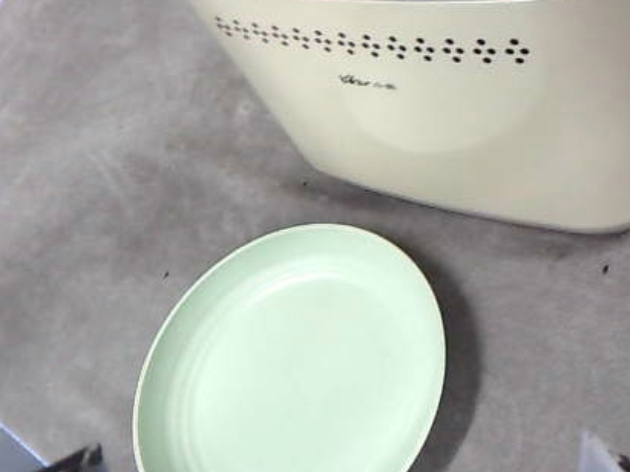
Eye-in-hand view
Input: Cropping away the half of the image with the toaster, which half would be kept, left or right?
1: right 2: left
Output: 2
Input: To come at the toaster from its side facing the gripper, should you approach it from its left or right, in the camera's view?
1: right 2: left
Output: 2
